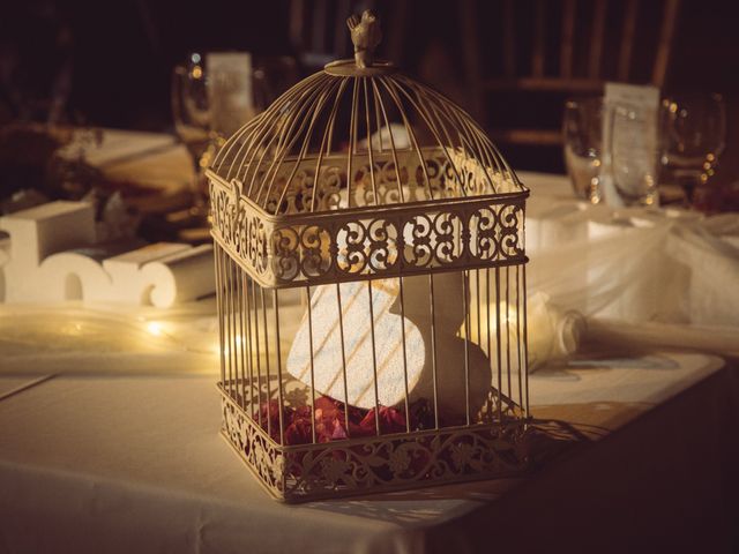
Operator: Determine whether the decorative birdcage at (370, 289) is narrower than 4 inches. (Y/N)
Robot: N
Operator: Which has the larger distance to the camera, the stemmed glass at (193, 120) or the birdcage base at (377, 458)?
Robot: stemmed glass
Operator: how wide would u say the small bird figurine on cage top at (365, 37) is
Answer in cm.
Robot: 2.1
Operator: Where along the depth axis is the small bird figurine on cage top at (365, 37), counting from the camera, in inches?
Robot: 47.6
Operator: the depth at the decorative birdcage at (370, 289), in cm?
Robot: 117.6
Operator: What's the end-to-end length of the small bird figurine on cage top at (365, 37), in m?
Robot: 0.042
